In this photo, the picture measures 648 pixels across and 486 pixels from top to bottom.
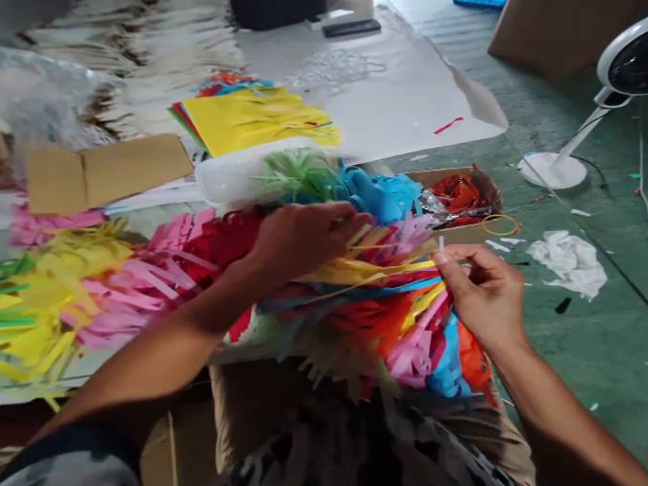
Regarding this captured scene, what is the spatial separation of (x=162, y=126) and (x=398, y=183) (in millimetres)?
445

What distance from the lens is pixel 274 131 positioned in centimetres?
51.9

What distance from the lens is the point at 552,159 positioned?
1.450 meters

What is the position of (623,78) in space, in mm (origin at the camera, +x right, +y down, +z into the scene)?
(870, -633, 771)

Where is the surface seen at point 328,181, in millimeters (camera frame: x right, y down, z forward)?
(7, -116, 418)

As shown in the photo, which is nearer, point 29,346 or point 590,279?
point 590,279

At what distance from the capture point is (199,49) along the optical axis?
0.634m

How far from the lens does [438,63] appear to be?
25.16 inches

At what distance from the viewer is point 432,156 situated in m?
1.564

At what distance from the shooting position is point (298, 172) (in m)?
0.410

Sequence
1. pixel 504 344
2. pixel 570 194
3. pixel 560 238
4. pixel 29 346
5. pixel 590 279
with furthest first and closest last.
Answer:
pixel 570 194, pixel 29 346, pixel 560 238, pixel 590 279, pixel 504 344

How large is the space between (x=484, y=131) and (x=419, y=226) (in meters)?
0.301

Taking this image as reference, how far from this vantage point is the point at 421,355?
308 mm

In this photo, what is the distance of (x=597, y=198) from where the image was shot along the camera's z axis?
4.287ft

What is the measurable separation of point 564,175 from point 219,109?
64.69 inches

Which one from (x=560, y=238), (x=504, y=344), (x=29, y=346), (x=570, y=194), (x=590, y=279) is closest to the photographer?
(x=504, y=344)

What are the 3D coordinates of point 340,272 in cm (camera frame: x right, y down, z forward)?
(1.8, 4.2, 32.4)

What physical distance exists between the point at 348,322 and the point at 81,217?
50.7cm

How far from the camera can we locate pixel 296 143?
18.74 inches

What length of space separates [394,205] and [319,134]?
0.239m

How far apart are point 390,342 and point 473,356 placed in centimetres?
9.8

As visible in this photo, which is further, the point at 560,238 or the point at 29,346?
the point at 29,346

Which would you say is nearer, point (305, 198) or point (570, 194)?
point (305, 198)
